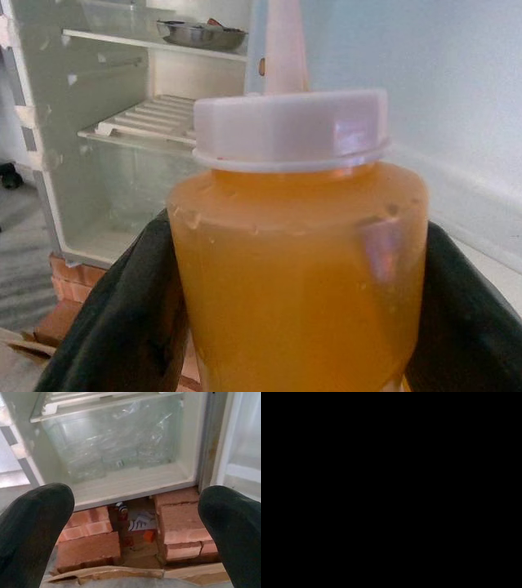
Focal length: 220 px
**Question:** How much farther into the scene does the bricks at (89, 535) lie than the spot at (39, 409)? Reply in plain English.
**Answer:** Just about 22.7 cm.

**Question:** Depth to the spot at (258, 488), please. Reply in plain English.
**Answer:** Close to 40.8 cm.

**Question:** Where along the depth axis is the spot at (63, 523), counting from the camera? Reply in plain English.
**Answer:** Depth: 9.8 cm.

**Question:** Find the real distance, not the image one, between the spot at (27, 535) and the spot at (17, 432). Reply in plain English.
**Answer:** roughly 42.1 cm

